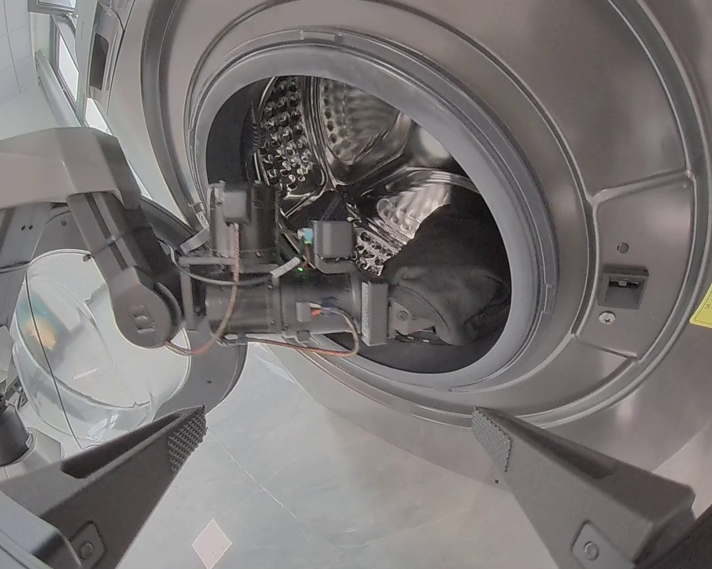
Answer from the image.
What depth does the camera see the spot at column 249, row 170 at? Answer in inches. 11.6
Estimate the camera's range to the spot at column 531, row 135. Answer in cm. 9.2
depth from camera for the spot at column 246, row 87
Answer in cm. 14.2
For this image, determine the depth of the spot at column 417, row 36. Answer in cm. 8.7
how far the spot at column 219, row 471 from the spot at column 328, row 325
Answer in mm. 664
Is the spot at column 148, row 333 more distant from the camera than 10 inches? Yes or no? no
